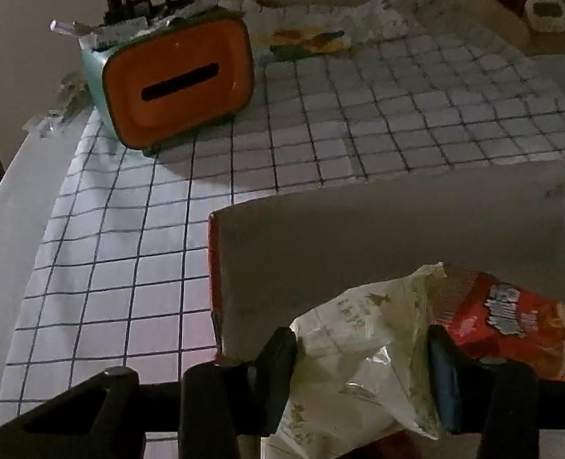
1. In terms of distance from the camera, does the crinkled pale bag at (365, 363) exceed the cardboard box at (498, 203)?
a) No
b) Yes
a)
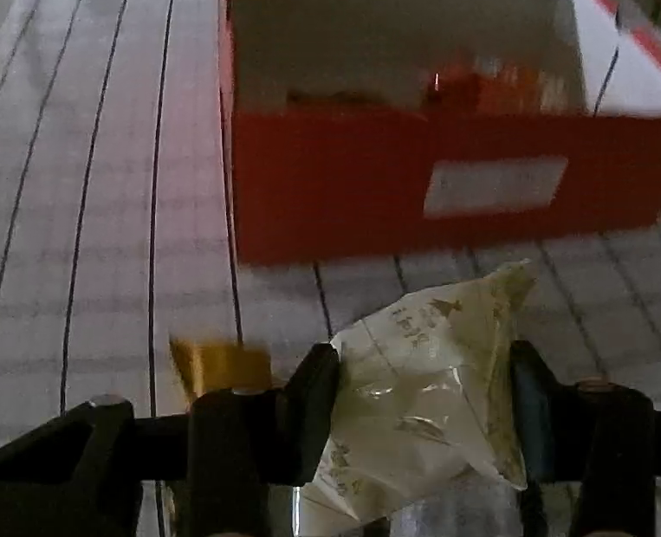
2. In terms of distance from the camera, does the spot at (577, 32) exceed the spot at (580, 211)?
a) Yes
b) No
a)
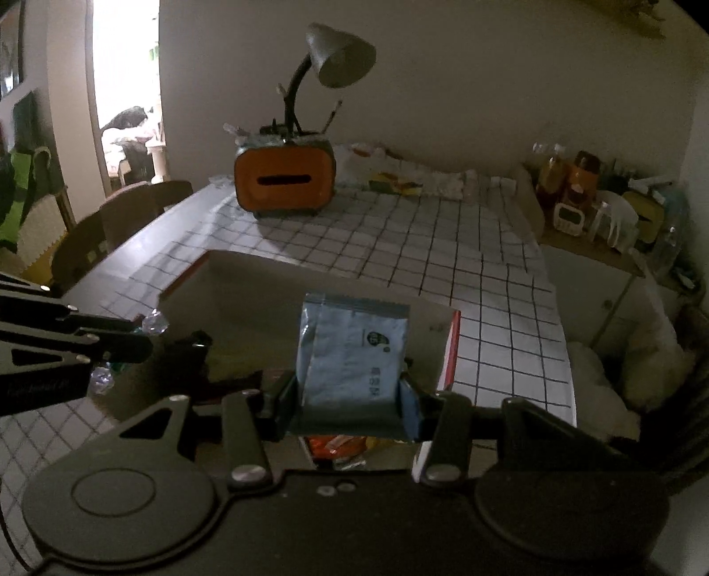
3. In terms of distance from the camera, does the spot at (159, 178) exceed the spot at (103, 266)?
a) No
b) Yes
b)
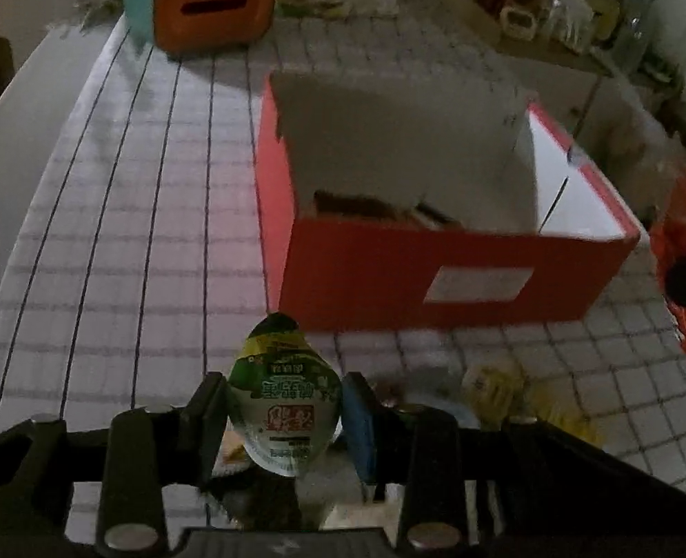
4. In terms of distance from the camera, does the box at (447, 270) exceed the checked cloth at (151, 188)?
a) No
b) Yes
a)
